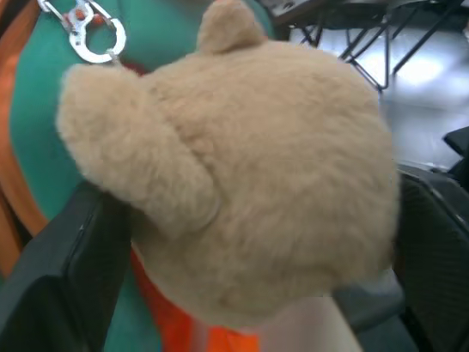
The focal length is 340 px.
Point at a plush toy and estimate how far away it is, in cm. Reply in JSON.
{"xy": [265, 189], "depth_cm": 6.8}
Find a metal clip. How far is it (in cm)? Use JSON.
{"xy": [80, 13], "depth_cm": 10.7}
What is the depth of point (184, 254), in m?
0.07
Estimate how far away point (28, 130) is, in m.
0.09
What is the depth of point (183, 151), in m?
0.07
